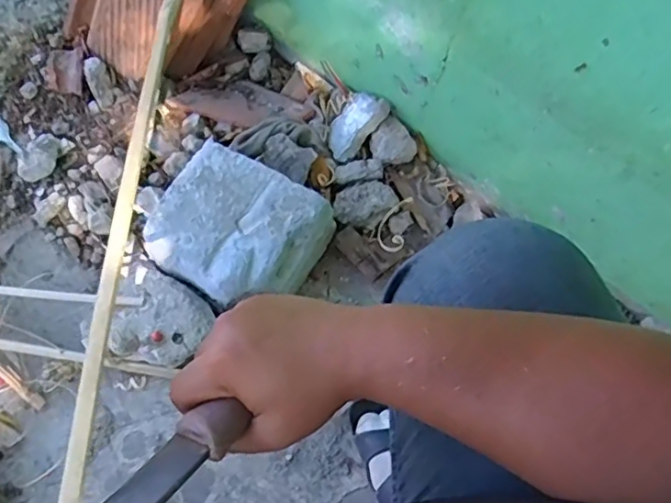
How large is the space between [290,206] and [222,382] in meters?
0.494

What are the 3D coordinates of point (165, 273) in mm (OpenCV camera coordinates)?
(-242, 31, 852)

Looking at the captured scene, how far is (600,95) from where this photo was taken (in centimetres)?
65.7

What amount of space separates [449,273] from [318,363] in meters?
0.133

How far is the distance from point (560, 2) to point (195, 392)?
0.526m

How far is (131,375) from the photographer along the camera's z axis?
814 mm

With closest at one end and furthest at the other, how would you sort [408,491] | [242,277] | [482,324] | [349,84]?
[482,324] < [408,491] < [242,277] < [349,84]

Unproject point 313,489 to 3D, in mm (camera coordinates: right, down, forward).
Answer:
(-27, 293, 743)

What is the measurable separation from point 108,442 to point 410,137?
23.43 inches

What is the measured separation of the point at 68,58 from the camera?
3.313 ft

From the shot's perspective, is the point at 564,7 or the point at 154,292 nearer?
the point at 564,7

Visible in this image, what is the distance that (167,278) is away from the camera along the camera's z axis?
0.832 metres

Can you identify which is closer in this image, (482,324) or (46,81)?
(482,324)

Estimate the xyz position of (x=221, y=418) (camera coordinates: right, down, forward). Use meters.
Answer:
(-0.066, 0.097, 0.350)

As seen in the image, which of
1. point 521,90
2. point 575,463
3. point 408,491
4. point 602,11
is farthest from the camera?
point 521,90

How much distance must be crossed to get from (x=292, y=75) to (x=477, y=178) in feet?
1.201

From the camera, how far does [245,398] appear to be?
357mm

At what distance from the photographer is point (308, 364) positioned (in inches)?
13.92

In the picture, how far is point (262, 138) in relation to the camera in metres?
0.916

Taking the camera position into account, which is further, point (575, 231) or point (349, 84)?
point (349, 84)

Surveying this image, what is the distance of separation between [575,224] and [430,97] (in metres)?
0.264

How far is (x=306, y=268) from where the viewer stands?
83.9 cm

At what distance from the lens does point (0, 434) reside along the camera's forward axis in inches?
30.49
